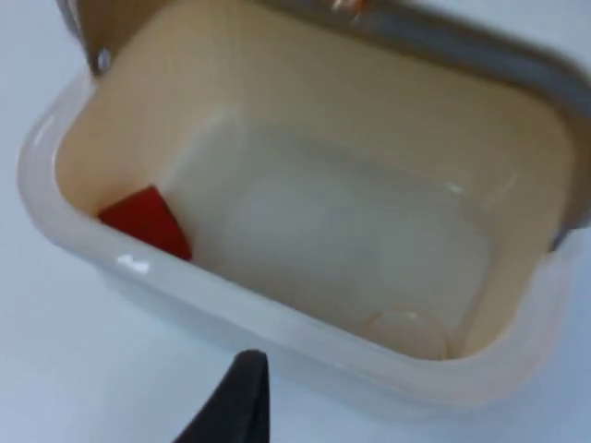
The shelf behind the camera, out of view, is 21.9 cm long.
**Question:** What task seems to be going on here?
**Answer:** The gripper seems to be putting things into the container or taking them out.

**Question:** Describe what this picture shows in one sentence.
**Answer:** A cream-coloured, open container with rounded corners sits on a pale surface with a red block and a thin ring-shaped outline inside it, while a grey piece crosses the top and a dark gripper tip shows at the bottom.

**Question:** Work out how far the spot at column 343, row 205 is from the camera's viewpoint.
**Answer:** 50.7cm.

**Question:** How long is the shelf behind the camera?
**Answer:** The shelf is 21.9 cm long.

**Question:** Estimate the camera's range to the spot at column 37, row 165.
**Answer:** 35.9cm.

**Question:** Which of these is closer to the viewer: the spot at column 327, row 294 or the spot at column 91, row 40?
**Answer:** The spot at column 91, row 40.

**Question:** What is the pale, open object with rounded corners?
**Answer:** It is a container, like a plastic tub or box.

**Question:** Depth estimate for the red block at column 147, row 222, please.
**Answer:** 45.5cm.

